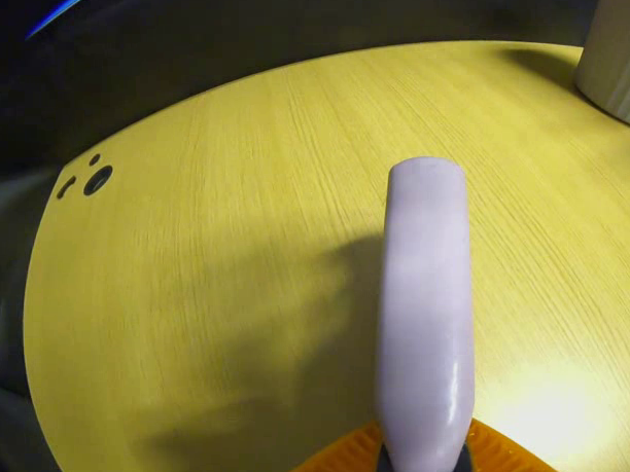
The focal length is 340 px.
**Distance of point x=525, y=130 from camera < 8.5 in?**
No

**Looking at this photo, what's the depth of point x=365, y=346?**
~7.6 in

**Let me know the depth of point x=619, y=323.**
~5.9 in

